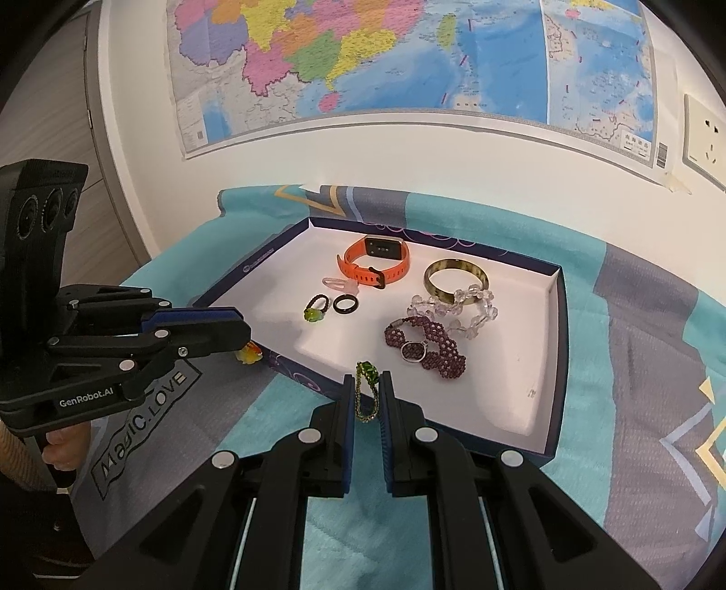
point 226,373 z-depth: 8.1 in
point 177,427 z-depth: 6.6 in
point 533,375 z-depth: 6.8 in
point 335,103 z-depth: 11.7 in
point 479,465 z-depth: 2.7 in
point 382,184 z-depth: 13.8 in
